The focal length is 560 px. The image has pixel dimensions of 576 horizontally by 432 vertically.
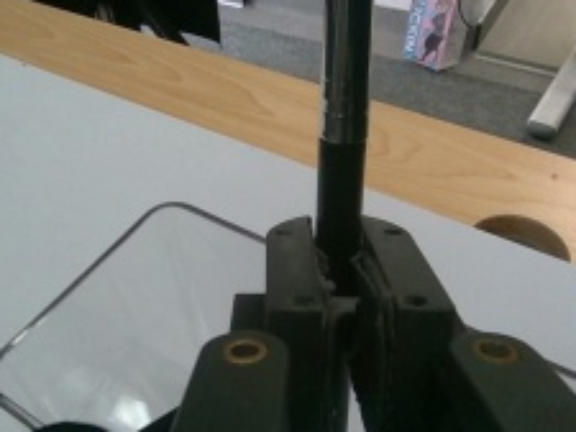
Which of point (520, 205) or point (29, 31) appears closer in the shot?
point (520, 205)

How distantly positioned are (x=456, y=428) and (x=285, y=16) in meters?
1.881

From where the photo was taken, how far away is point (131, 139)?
1.085 ft

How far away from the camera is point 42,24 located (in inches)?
19.17

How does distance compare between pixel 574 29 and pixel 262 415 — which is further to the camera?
pixel 574 29

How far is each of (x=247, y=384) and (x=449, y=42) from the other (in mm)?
1562

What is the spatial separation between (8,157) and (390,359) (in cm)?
30.9

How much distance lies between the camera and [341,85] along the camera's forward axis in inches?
3.64

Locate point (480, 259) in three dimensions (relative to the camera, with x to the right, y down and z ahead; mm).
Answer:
(87, 20, 253)

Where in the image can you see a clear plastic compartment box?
(124,305)

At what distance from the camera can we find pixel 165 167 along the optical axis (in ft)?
1.023

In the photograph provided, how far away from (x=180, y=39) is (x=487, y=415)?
1.503 metres

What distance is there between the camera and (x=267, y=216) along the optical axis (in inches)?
11.09

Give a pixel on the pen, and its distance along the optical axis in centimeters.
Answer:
(344, 85), 9.2 centimeters

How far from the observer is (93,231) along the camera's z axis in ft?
0.917

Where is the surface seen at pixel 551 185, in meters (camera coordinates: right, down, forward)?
(0.148, -0.017, 0.315)

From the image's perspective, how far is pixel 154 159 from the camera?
317 mm

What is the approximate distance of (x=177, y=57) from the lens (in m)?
0.434

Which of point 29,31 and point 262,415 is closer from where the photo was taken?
point 262,415
